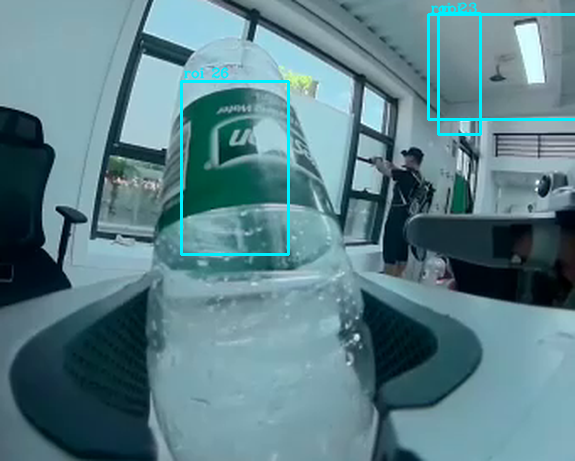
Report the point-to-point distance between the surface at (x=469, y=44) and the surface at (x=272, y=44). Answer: 2.34 m
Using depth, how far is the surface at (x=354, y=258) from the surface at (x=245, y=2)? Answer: 2.94 m
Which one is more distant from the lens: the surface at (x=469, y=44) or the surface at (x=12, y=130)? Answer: the surface at (x=469, y=44)
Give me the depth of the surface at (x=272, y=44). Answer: 2.00 m
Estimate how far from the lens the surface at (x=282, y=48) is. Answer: 2.09 m
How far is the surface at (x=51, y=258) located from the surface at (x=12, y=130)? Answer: 0.67 m
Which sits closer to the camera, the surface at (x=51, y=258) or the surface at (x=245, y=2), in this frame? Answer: the surface at (x=51, y=258)
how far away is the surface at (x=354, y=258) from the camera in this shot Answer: 3.06 m
